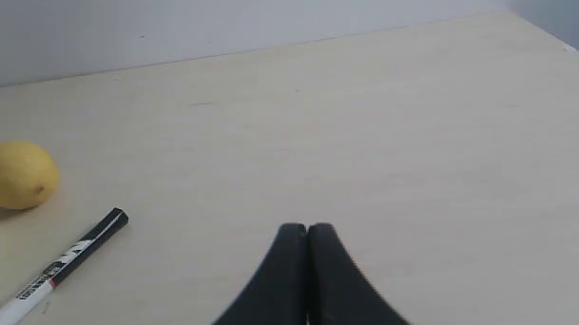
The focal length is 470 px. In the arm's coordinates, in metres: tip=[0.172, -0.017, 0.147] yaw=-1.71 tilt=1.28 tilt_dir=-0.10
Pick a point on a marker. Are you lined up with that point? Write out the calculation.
Marker: at (41, 286)
Spot straight below the gripper: below the image
Error right in the image ≈ -0.194 m
Error up in the image ≈ 0.117 m
Image right, in the arm's axes = (cos(yaw), sin(yaw)) = (cos(-1.71), sin(-1.71)) = (-0.139, -0.990)
Image up, in the arm's axes = (-sin(yaw), cos(yaw)) = (0.990, -0.139)
Move = error right · image right + error up · image up = -0.194 · (-0.139, -0.990) + 0.117 · (0.990, -0.139) = (0.143, 0.176) m
Goal = tip + move = (0.172, -0.017) + (0.143, 0.176) = (0.315, 0.159) m
Length of the move = √(0.143² + 0.176²) = 0.227 m
Lined up (within 0.02 m)? 0.227 ≥ 0.02, so no
